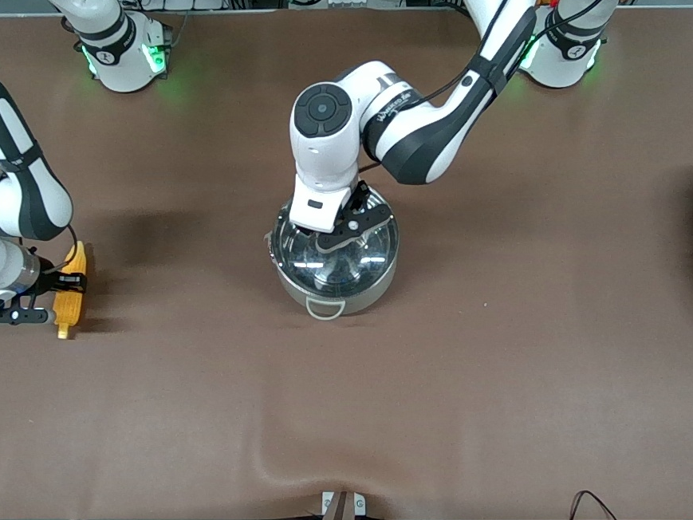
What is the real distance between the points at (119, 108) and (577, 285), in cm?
113.0
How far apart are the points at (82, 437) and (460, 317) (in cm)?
78.3
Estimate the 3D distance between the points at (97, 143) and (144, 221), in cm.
24.2
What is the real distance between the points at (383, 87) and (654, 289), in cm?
79.7
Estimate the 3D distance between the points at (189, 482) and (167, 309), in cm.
34.2
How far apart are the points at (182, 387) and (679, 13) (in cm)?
150.0
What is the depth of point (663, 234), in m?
1.126
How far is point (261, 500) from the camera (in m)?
0.955
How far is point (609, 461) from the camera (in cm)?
97.2
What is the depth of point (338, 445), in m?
0.989
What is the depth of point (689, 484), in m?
0.958
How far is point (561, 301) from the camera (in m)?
1.082
